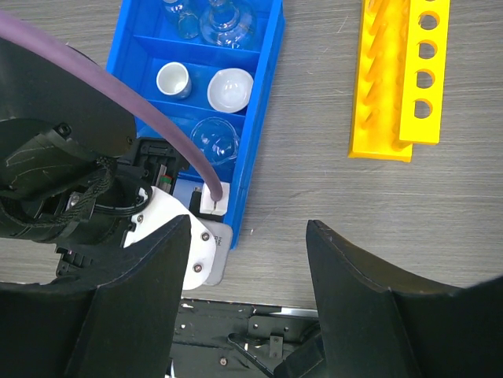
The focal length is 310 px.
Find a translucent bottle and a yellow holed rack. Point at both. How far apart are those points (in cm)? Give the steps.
Translucent bottle: at (228, 21), depth ≈ 37.6 cm
Yellow holed rack: at (388, 124), depth ≈ 39.1 cm
Difference in the image plane ≈ 23.8 cm
Depth difference = 39.1 - 37.6 = 1.5 cm
Distance = √(difference in the image plane² + depth difference²) = √(23.8² + 1.5²) = 23.8 cm
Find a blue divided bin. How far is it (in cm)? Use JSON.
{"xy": [147, 42], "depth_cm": 41.0}
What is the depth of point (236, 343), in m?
0.40
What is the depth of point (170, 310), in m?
0.12
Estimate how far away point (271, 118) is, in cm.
42.6
